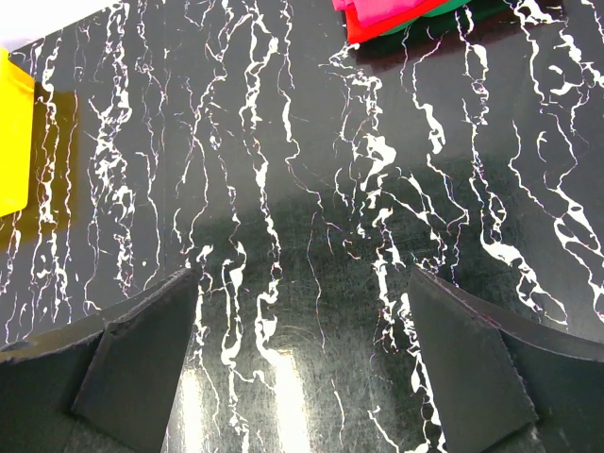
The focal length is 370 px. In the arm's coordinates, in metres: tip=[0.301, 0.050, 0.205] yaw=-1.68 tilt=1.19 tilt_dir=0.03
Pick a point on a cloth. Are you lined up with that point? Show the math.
Cloth: at (360, 33)
Going straight down, the gripper lands at: (379, 312)
Offset right in the image ≈ 0.005 m (measured in the arm's xy plane; from this camera angle, the point appears left of the landing spot)
Offset up in the image ≈ 0.267 m
Image right, in the arm's axes = (cos(yaw), sin(yaw)) = (cos(-1.68), sin(-1.68)) = (-0.109, -0.994)
Image up, in the arm's axes = (-sin(yaw), cos(yaw)) = (0.994, -0.109)
Move = offset right · image right + offset up · image up = 0.005 · (-0.109, -0.994) + 0.267 · (0.994, -0.109) = (0.265, -0.034) m
New position = tip + move = (0.301, 0.050) + (0.265, -0.034) = (0.566, 0.016) m
Distance to move = √(0.265² + (-0.034)²) = 0.267 m
Lined up (within 0.02 m)? 0.267 ≥ 0.02, so no
